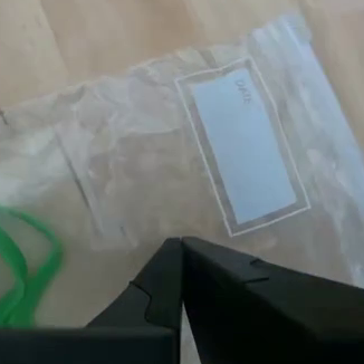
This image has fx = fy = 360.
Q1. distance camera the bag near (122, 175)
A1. The bag near (122, 175) sits about 11.1 cm away.

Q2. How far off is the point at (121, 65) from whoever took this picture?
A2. About 11.3 cm from the camera.

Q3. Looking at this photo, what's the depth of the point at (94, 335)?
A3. Approximately 3.5 cm.

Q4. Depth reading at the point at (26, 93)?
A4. About 10.7 cm from the camera.

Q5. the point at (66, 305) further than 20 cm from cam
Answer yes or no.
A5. no

